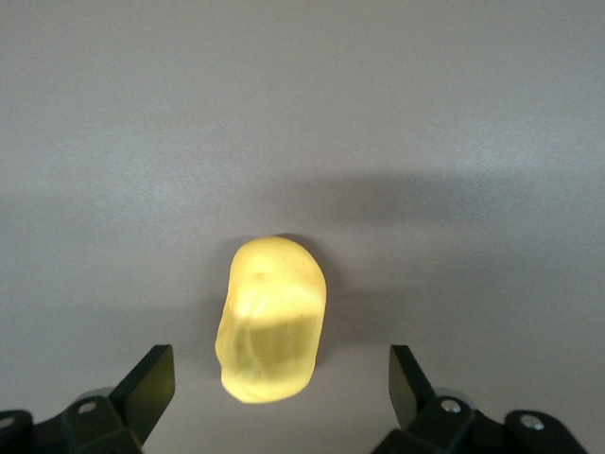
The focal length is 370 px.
**Question:** If I want the fingers aimed exactly at the yellow potato, how do I shift them without going forward (centimeters)?
**Answer:** Left: 0.7 cm, then up: 1.2 cm

**Question:** Report the distance the yellow potato lies ahead of the fingertips along the gripper's heading. (in centimeters)
**Answer:** 1.9 cm

